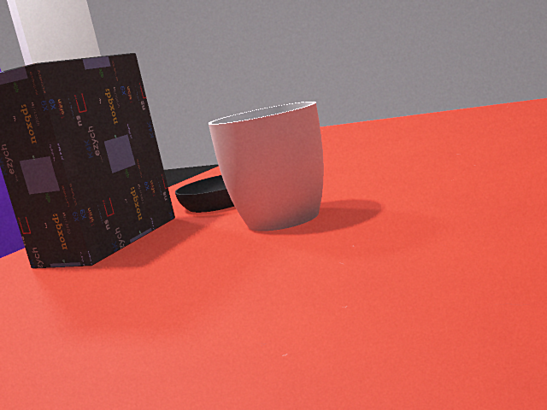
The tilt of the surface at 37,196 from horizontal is 90°.
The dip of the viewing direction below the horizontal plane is 13°.
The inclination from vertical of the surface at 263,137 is 1°.
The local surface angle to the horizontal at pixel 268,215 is 72°.
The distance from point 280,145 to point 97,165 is 14.2 cm.
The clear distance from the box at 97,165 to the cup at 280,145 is 7.7 cm.
